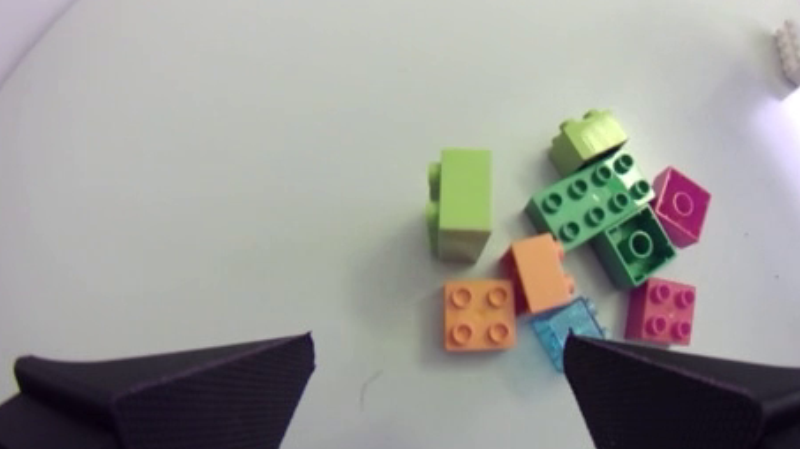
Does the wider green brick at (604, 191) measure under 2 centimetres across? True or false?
False.
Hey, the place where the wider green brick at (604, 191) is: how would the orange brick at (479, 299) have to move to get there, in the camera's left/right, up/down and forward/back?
6.6 centimetres to the right; 5.0 centimetres up; 1.3 centimetres forward.
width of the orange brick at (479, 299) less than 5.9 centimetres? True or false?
True.
